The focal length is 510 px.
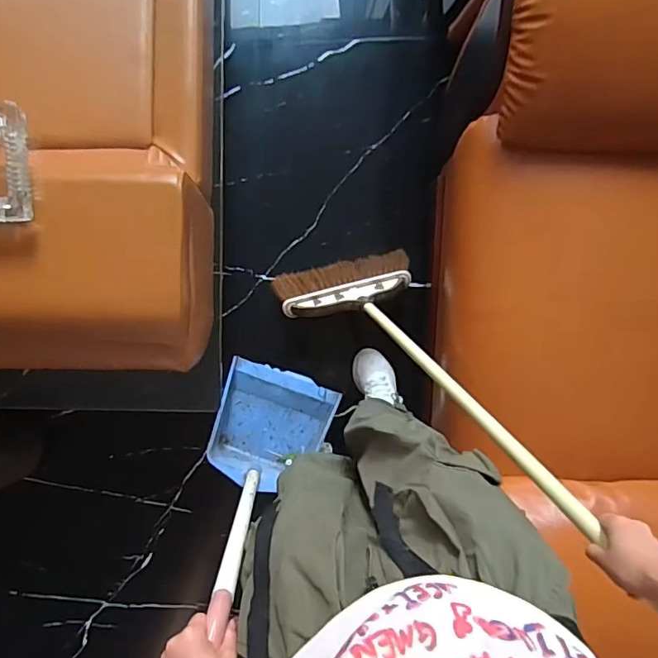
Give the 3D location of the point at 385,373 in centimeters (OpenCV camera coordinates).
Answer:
(13.0, 11.2, 124.8)

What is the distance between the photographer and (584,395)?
3.204 feet

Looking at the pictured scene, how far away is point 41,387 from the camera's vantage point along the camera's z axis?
1.225 m

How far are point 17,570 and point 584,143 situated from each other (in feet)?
5.246

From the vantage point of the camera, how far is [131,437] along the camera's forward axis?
1.258 meters

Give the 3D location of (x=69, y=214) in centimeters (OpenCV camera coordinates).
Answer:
(-45.1, -19.6, 84.7)

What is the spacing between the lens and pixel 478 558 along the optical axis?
415mm

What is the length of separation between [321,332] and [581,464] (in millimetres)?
1063

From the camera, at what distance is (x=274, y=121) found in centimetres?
128.8

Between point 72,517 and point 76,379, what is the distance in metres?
0.368

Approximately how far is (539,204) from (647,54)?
0.799 feet

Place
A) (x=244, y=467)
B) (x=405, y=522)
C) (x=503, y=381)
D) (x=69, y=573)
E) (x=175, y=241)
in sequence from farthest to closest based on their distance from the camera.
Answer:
(x=69, y=573)
(x=244, y=467)
(x=503, y=381)
(x=175, y=241)
(x=405, y=522)

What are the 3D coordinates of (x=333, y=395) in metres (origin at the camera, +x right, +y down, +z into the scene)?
(0.005, 0.158, 1.172)

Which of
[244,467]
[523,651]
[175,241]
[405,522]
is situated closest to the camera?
[523,651]

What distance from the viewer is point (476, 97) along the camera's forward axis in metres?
1.056

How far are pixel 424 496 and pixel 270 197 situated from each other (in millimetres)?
956

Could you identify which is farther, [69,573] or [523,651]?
[69,573]

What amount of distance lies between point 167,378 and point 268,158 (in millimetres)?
609

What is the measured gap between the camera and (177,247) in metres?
0.841

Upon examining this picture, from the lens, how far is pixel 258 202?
4.201 feet

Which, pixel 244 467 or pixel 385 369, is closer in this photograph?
pixel 244 467

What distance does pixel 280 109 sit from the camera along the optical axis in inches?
50.69

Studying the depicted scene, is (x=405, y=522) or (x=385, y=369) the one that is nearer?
(x=405, y=522)
